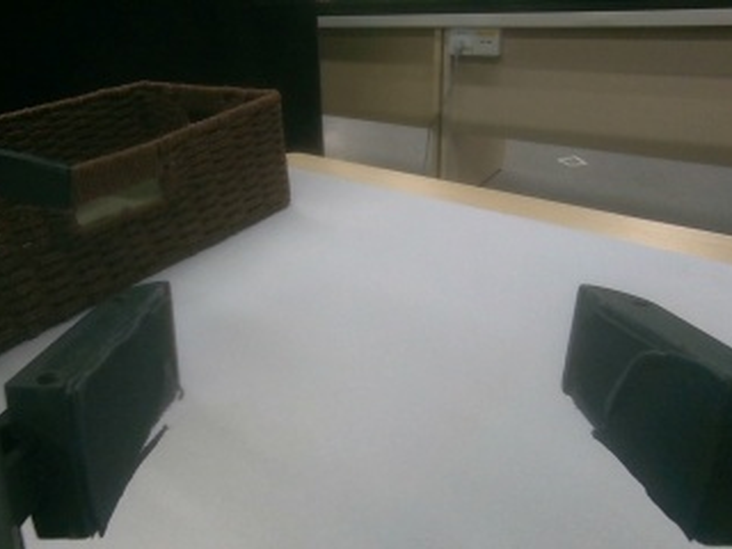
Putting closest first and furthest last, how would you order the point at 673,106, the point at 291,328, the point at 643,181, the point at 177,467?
the point at 177,467
the point at 291,328
the point at 673,106
the point at 643,181

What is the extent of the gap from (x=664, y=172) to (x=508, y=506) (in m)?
2.482

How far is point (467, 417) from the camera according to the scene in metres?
0.290

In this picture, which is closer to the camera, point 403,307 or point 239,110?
point 403,307

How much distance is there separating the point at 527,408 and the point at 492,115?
164.9 centimetres

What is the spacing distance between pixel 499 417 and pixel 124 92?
23.00 inches

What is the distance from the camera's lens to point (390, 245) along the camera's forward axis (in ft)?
1.530

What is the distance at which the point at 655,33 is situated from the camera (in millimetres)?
1407

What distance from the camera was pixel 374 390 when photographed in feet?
1.019

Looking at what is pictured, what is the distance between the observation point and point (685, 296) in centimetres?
38.3

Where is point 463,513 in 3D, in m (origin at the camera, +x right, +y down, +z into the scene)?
(0.046, 0.114, 0.240)

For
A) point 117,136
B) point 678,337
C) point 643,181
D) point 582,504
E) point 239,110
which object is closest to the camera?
point 678,337

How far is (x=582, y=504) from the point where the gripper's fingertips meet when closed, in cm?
19.5

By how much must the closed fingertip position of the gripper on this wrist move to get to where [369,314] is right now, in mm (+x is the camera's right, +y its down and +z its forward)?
(2, 23, 263)

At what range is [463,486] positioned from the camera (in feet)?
0.829

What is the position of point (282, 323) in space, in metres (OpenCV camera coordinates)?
(-0.063, 0.037, 0.370)

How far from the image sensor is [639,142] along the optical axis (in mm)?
1560

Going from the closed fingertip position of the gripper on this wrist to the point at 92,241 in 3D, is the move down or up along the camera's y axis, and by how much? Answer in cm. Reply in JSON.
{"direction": "up", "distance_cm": 3.3}

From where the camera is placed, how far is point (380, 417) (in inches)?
11.48

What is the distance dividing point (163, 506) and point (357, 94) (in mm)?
2007

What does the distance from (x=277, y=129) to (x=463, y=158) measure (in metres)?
1.677

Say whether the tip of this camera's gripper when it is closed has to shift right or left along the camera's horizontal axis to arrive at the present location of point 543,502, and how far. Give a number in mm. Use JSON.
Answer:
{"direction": "right", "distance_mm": 85}

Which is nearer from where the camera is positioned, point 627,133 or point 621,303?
point 621,303

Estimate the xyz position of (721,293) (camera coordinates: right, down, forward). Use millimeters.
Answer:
(257, 14, 383)

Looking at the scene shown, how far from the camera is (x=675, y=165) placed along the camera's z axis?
7.813ft

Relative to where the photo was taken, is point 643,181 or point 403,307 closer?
point 403,307

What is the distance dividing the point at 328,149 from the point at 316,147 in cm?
125.1
